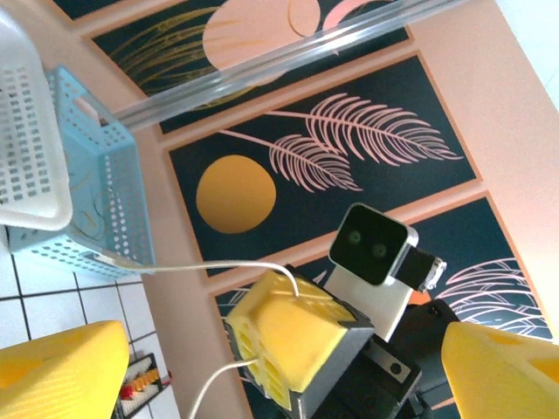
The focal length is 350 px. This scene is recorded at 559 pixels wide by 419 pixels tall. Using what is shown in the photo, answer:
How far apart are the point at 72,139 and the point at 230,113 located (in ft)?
1.098

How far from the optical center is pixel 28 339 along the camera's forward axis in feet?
1.280

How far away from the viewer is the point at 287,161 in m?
0.772

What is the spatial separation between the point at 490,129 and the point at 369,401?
2.411ft

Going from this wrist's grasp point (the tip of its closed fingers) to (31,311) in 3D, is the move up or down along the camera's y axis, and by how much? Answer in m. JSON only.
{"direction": "down", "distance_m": 0.084}

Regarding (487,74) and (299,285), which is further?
(487,74)

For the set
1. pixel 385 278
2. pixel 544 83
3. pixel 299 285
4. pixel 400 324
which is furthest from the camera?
pixel 544 83

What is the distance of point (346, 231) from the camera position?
219mm

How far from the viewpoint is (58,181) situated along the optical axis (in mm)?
377

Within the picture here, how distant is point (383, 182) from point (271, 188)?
0.242m

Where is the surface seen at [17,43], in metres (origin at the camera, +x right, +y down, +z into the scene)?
(-0.305, -0.197, 0.400)

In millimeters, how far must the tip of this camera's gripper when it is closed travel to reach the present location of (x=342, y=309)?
92

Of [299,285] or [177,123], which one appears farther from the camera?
[177,123]

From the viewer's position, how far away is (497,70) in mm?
746

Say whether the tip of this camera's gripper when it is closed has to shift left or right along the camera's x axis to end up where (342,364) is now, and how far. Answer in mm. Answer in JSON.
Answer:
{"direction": "right", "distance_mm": 28}

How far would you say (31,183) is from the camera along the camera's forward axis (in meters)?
0.370

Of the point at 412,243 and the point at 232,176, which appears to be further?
the point at 232,176

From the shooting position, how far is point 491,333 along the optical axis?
8.2 cm

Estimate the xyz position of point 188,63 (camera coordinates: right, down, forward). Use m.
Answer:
(-0.188, -0.310, 0.720)

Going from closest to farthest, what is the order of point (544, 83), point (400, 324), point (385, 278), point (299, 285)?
point (299, 285) < point (385, 278) < point (400, 324) < point (544, 83)

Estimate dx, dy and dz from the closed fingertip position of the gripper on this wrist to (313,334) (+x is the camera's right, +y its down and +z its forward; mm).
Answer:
(13, 16, 46)

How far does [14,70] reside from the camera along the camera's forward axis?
1.311 ft

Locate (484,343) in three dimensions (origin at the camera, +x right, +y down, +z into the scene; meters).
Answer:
(0.046, 0.030, 0.077)

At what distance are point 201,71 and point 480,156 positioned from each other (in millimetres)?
629

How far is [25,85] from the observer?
15.67 inches

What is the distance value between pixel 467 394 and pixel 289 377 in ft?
0.231

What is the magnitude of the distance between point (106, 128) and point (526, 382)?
0.696m
